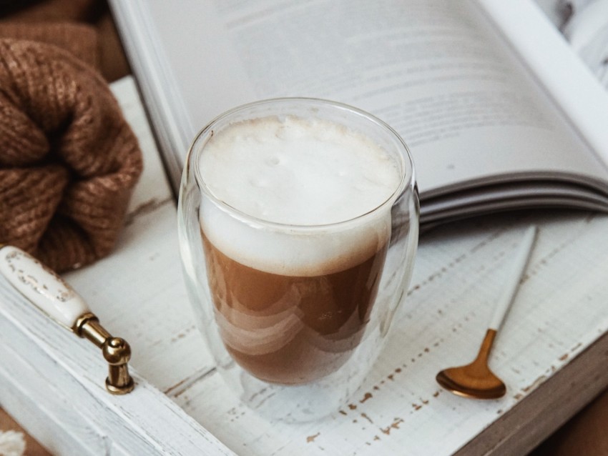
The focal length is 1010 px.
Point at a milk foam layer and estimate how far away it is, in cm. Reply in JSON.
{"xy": [297, 194], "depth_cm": 34.1}
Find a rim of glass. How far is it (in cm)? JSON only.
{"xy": [311, 101], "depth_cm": 37.3}
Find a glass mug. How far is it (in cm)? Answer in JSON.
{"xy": [295, 249], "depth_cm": 33.2}
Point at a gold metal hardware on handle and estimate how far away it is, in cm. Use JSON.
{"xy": [109, 352], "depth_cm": 36.4}
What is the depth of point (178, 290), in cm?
44.3
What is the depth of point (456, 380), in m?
0.400
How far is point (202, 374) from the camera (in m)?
0.408
